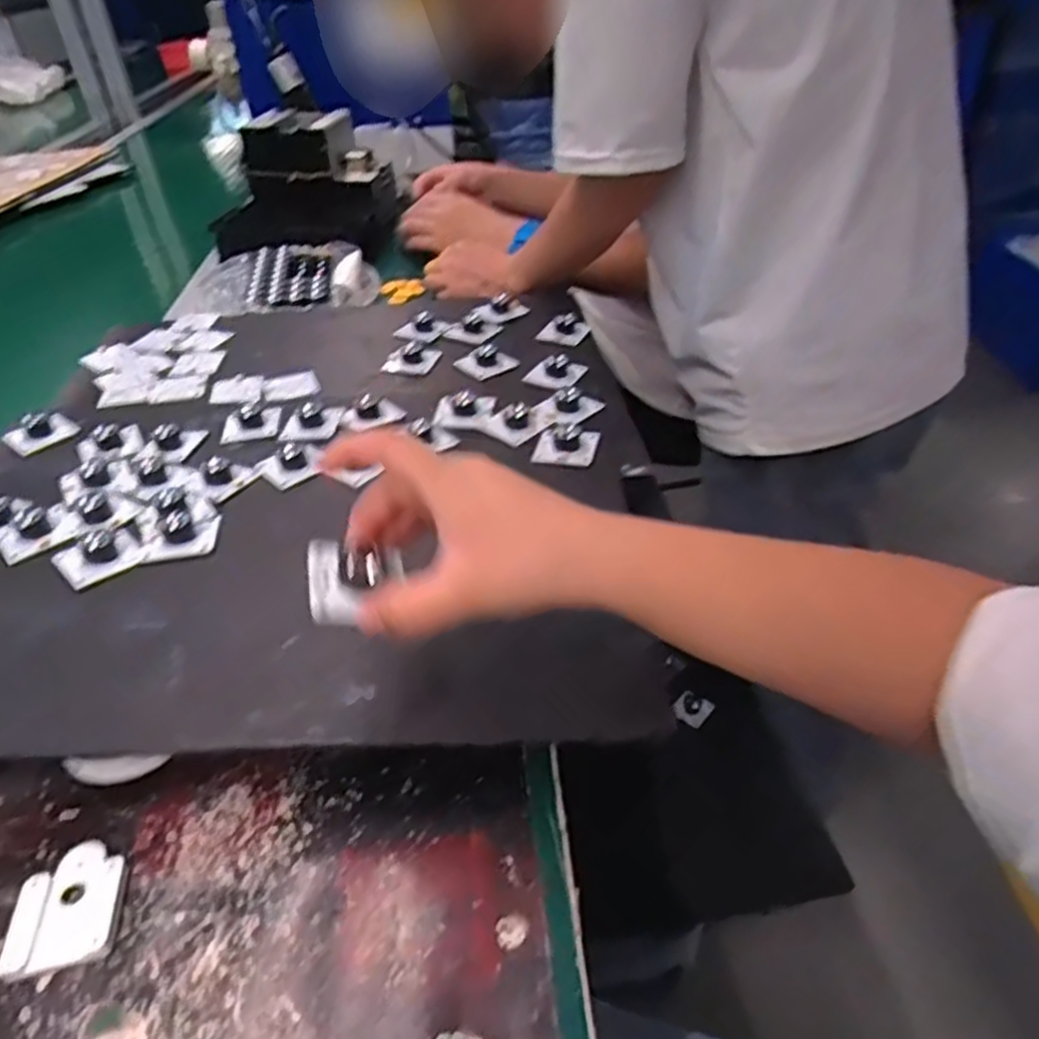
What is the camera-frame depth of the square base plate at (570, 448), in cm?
55.5
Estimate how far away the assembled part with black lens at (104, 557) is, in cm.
46.7
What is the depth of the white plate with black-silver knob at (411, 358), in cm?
69.9
